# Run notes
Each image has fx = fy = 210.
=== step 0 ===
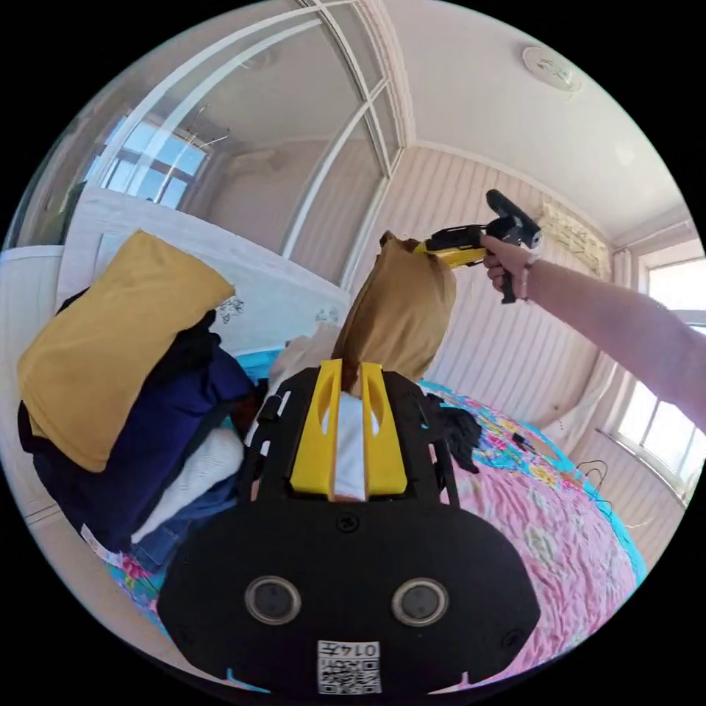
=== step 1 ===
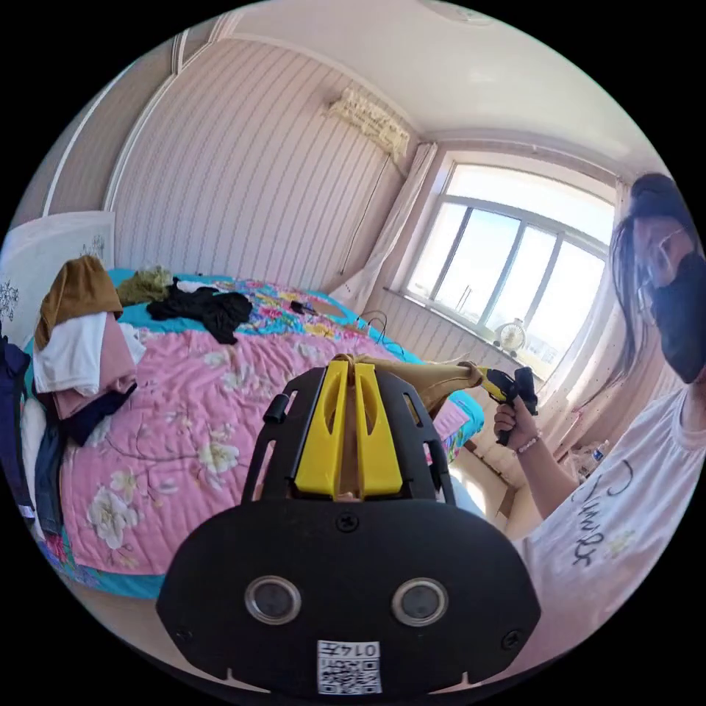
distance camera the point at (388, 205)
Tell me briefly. It's about 196.0 cm away.
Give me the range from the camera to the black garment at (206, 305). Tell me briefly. About 87.7 cm.
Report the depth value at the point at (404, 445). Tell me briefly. Estimated at 7.3 cm.
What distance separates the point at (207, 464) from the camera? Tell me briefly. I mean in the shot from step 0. 20.3 cm or so.
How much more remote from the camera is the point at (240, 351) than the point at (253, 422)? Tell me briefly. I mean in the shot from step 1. About 21.7 cm.
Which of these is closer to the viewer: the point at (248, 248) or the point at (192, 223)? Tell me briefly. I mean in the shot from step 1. Looks like the point at (192, 223).
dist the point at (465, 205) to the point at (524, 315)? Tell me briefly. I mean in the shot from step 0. It's about 112.1 cm.
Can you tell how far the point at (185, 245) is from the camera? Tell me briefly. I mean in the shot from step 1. Maybe 115.9 cm.
